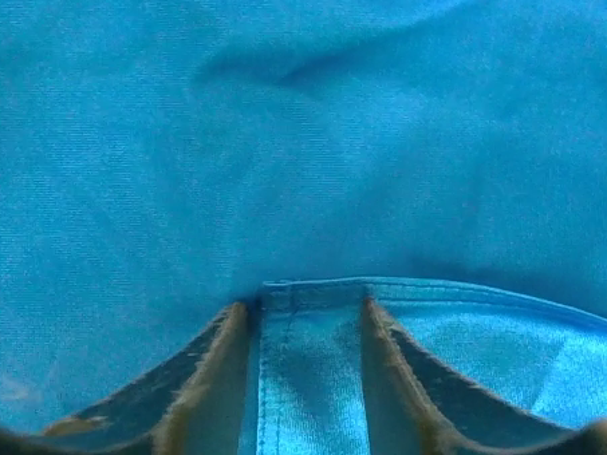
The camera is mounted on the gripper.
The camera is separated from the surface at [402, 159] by 15.0 centimeters.
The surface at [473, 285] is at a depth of 15.5 centimeters.
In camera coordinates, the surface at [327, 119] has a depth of 15.0 centimeters.
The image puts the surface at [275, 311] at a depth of 15.3 centimeters.
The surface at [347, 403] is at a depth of 15.4 centimeters.
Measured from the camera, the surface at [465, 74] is 15.1 centimeters away.
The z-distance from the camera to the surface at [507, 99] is 15.2 centimeters.
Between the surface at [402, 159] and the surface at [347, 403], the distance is 6.6 centimeters.
